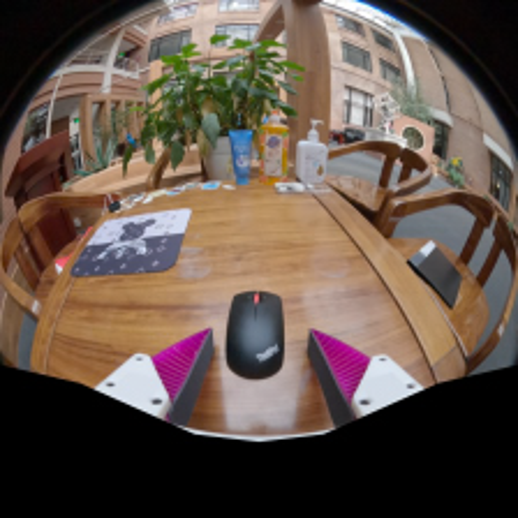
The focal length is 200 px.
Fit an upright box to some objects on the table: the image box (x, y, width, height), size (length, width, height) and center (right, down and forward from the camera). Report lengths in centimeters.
1. black computer mouse: [227, 291, 57, 88]; [8.9, 5.4, 2.7]; [-0.3, 7.4, 19.1] cm

